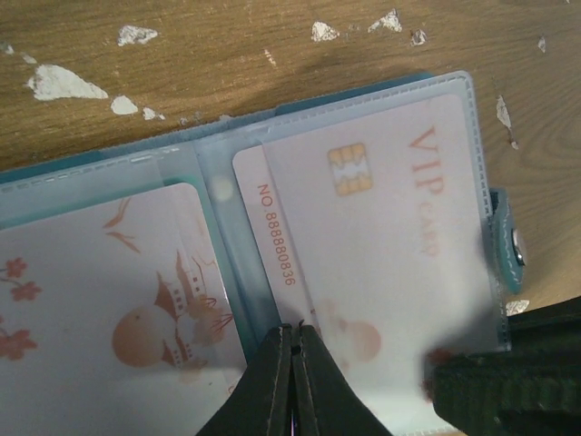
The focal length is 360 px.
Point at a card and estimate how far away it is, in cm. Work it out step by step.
Location: (379, 220)
Edges: (279, 306), (483, 251)
Apparent size = sqrt((483 - 279)^2 + (306 - 251)^2) = 211 px
Physical size: about 5.3 cm
Depth = focal length * physical size / apparent size = 360 * 5.3 / 211 = 9.0 cm
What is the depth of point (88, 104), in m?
0.08
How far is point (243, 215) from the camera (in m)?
0.08
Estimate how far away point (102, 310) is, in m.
0.07
